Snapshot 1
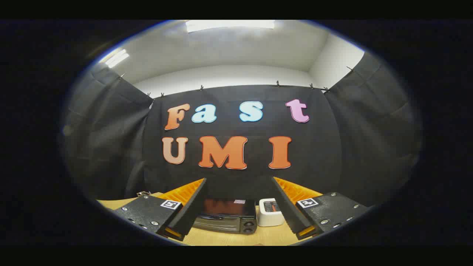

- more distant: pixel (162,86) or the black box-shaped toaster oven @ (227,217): pixel (162,86)
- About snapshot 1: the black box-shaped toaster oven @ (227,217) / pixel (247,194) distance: 406 mm
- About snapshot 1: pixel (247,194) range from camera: 850 mm
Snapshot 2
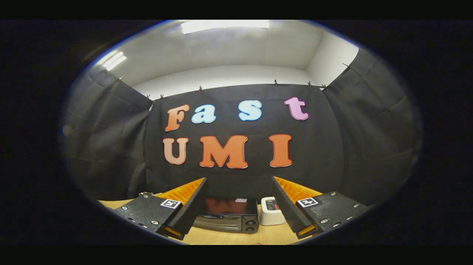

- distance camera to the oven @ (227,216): 461 mm
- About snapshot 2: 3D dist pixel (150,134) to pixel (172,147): 382 mm
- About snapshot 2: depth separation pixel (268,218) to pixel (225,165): 468 mm
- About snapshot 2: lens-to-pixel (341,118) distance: 843 mm
